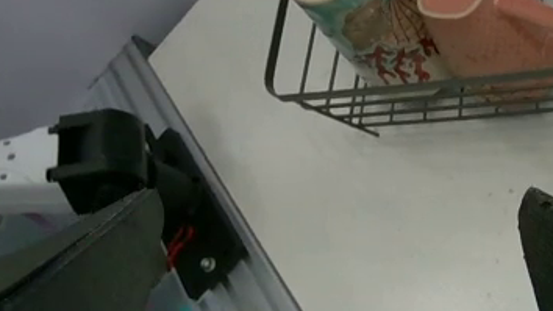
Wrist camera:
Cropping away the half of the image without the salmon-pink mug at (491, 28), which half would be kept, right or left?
right

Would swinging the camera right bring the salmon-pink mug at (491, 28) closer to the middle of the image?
yes

